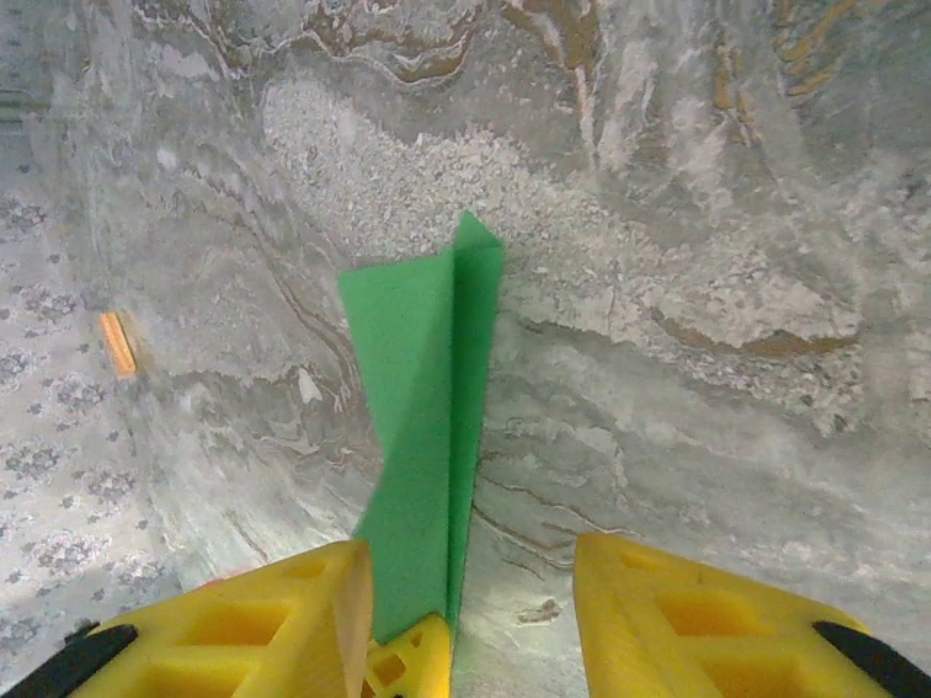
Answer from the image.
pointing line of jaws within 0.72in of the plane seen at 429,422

no

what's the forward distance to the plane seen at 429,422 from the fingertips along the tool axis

approx. 9.6cm

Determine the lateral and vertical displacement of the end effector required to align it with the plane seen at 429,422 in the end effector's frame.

left: 1.4cm, down: 3.4cm

